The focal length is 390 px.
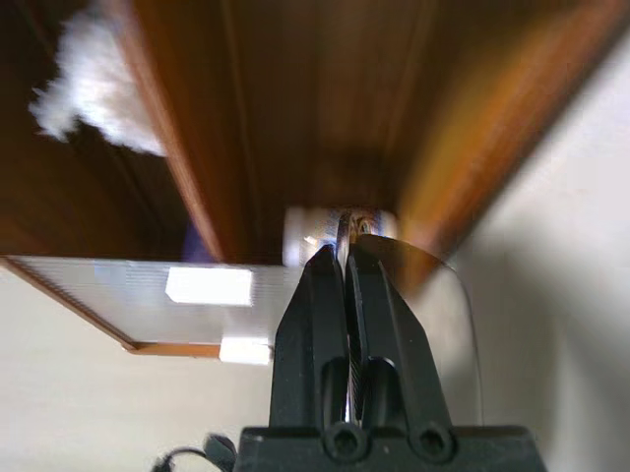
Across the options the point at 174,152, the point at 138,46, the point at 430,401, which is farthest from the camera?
the point at 174,152

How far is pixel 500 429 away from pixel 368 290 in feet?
0.115

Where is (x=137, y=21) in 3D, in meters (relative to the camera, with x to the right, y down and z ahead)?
(-0.066, -0.082, 0.146)

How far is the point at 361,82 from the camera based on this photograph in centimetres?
35.1

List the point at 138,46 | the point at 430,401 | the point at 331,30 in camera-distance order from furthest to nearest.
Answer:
the point at 331,30, the point at 138,46, the point at 430,401

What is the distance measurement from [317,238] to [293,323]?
0.978ft

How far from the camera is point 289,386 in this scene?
6.9cm

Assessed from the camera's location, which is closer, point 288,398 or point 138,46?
point 288,398

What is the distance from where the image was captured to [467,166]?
7.86 inches

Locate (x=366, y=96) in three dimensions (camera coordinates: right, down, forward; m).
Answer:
(0.053, -0.131, 0.365)

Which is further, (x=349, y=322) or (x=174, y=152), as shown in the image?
(x=174, y=152)

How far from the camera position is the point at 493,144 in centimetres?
17.6

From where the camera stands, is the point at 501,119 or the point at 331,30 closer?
the point at 501,119

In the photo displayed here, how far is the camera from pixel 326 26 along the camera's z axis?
0.306 meters

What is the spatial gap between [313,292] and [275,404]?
0.026m

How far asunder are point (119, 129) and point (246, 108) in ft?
0.567

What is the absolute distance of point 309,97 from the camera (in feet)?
1.209

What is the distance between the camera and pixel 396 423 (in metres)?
0.067

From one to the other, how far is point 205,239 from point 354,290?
22.0 cm

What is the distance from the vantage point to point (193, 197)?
0.784ft

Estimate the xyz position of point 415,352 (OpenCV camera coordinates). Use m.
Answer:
(0.020, 0.022, 0.073)

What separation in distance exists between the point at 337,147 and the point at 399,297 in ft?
1.168

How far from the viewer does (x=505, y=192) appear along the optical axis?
0.670 ft
